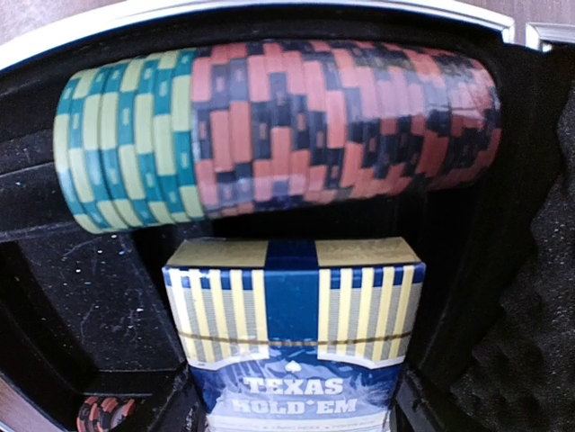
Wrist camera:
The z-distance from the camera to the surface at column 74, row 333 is 109 mm.
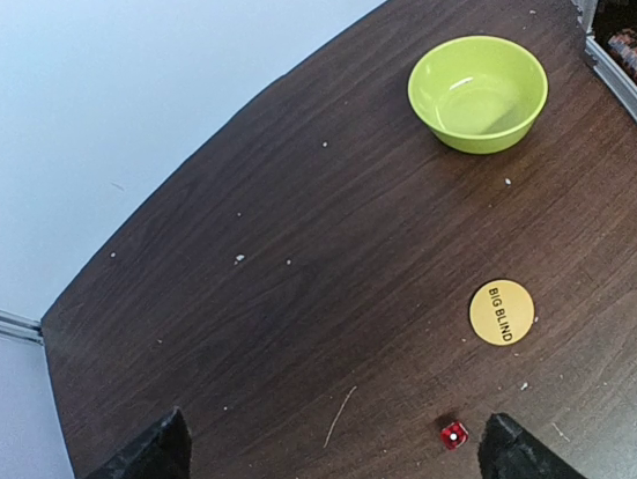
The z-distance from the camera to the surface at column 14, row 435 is 370 mm.
